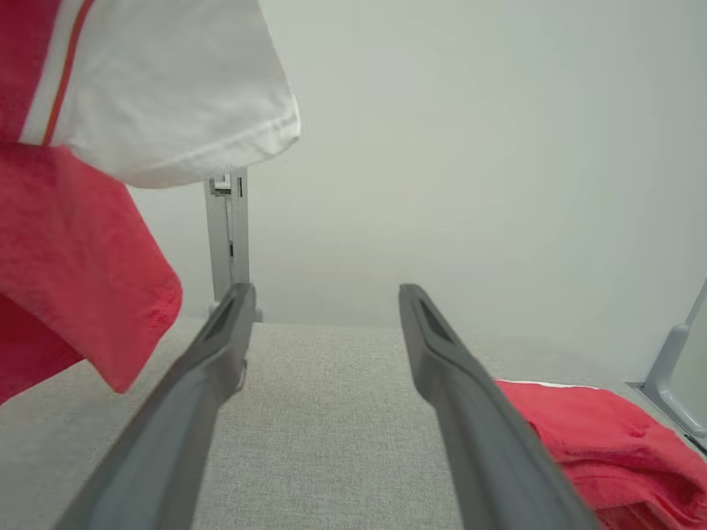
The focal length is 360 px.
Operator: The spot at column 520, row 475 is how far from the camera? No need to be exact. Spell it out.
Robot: Six centimetres
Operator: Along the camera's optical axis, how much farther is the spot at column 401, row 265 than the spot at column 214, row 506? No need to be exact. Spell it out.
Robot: Fifty-one centimetres
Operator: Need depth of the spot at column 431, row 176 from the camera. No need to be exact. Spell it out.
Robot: Sixty-eight centimetres
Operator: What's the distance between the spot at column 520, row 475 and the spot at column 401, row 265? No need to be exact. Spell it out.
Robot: Sixty-eight centimetres
